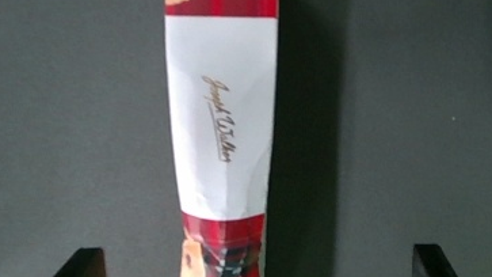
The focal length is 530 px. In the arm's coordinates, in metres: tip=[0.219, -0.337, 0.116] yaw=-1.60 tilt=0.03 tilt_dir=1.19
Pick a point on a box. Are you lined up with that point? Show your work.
Box: pixel (221, 194)
Where the gripper would land: (263, 207)
Gap right in the picture ≈ -0.014 m
Gap up in the picture ≈ 0.008 m
Picture right, in the arm's axes = (cos(yaw), sin(yaw)) = (cos(-1.60), sin(-1.60)) = (-0.029, -1.000)
Picture up, in the arm's axes = (-sin(yaw), cos(yaw)) = (1.000, -0.029)
Move = gap right · picture right + gap up · picture up = -0.014 · (-0.029, -1.000) + 0.008 · (1.000, -0.029) = (0.008, 0.014) m
Target = tip + move = (0.219, -0.337) + (0.008, 0.014) = (0.227, -0.323) m
Distance to move = √(0.008² + 0.014²) = 0.016 m
Lined up (within 0.02 m)? 0.016 < 0.02, so yes
